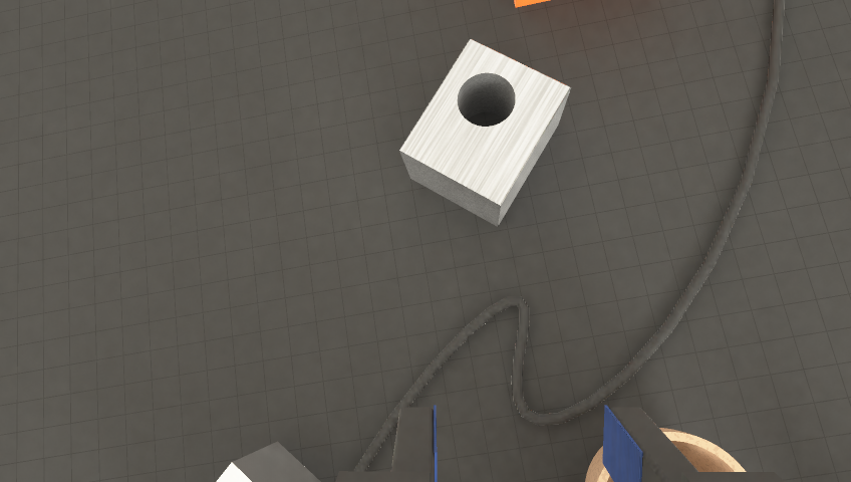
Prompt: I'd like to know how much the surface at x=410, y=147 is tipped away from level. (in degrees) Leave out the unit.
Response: 1

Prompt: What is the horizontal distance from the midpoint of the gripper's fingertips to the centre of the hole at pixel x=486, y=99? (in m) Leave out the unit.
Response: 0.13

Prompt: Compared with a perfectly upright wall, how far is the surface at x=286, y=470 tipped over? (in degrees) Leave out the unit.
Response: 0

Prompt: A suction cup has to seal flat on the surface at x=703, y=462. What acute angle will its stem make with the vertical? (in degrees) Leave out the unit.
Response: 80

